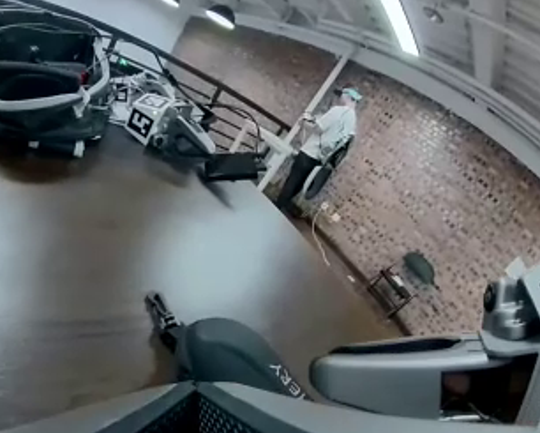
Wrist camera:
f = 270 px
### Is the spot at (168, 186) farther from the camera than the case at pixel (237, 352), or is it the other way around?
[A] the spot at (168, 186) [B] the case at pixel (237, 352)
A

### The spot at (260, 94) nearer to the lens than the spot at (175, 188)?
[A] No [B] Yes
A

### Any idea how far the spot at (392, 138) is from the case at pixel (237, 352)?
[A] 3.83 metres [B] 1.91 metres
A

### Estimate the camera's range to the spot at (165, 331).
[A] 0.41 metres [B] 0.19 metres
B

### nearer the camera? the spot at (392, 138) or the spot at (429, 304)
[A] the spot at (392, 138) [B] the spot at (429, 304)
B

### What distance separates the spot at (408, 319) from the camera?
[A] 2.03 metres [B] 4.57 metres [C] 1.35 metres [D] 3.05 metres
D

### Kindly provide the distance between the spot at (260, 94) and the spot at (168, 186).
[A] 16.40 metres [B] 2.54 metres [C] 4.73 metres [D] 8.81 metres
C

